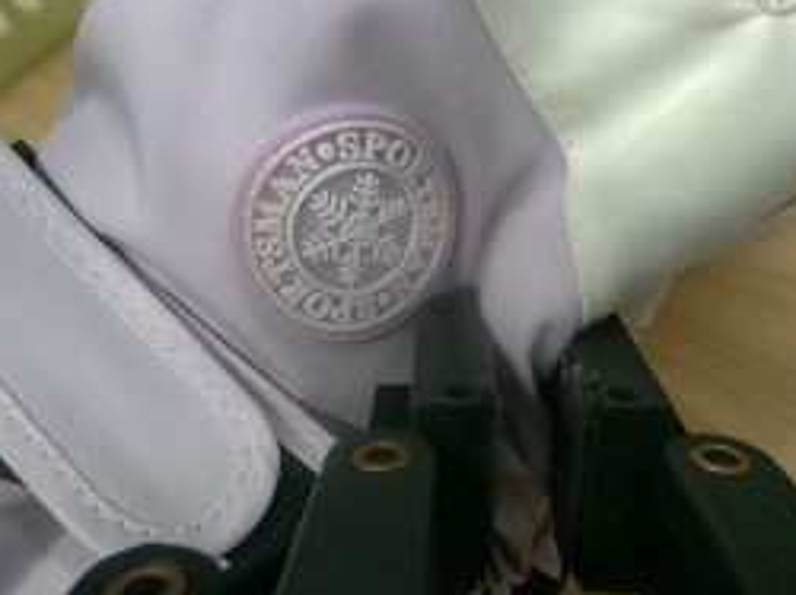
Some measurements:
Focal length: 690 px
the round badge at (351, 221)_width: 3 cm
